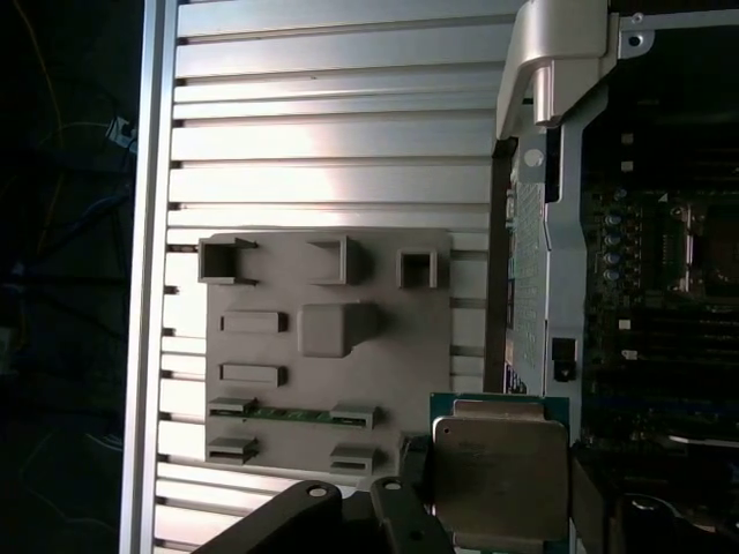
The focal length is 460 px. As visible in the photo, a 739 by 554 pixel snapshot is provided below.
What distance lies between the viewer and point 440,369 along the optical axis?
1.190 ft

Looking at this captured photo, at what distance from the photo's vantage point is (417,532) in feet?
0.281

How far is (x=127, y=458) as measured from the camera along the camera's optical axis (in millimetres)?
395

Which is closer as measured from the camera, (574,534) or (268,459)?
(574,534)

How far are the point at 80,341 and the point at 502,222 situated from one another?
4.655 feet

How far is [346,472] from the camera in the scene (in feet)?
1.169

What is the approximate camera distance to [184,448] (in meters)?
0.400

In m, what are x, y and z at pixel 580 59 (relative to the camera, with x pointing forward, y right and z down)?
(0.207, 0.097, -0.103)

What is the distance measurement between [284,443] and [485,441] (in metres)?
0.276

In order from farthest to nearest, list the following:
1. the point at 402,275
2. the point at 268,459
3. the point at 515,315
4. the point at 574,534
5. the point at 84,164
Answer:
the point at 84,164 → the point at 268,459 → the point at 402,275 → the point at 515,315 → the point at 574,534

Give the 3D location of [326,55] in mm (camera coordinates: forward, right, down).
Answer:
(385, -35, -195)

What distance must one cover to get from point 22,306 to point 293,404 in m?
1.427

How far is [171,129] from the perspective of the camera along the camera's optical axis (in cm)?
40.7

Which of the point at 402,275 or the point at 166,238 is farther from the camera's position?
the point at 166,238

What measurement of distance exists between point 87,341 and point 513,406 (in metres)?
1.501

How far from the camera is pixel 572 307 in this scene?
20.2 cm

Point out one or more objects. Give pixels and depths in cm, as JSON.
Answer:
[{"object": "grey tray", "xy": [334, 267], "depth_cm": 37.2}, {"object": "green memory stick", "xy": [293, 414], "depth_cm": 37.0}, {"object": "cpu", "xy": [498, 468], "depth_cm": 13.7}]

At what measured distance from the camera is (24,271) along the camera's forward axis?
1396 mm
